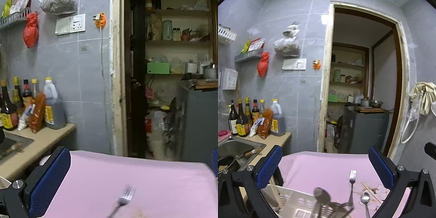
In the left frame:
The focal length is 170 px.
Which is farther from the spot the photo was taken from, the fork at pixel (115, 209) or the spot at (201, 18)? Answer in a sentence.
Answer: Comparing the spot at (201, 18) and the fork at pixel (115, 209), the more distant object is the spot at (201, 18).
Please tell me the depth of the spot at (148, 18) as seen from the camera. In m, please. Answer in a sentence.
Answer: The distance between the lens and the spot at (148, 18) is 1.732 m.
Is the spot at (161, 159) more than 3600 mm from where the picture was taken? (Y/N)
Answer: N
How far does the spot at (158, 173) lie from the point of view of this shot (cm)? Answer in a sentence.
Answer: Along the camera's viewing axis, the spot at (158, 173) is 44.6 cm out.
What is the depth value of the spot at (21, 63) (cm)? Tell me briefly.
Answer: The spot at (21, 63) sits 92.2 cm from the camera.
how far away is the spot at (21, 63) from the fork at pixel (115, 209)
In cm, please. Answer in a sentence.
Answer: The vector from the fork at pixel (115, 209) to the spot at (21, 63) has a length of 94.3 cm.
